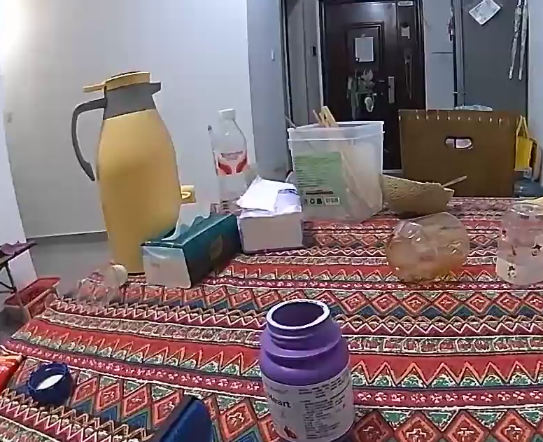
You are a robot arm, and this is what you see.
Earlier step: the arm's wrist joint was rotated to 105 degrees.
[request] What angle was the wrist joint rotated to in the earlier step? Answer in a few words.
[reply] 105 degrees
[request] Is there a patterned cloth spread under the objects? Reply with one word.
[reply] Yes
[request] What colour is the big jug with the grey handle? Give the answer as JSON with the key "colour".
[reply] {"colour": "yellow"}
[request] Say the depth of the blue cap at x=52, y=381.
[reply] About 0.38 m
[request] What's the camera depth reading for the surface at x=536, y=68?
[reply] About 2.49 m
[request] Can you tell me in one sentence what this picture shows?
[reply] A table covered with a red patterned cloth holds a yellow jug, an open purple bottle, tissue boxes, a clear bin and several transparent containers, with a dark door in the background.
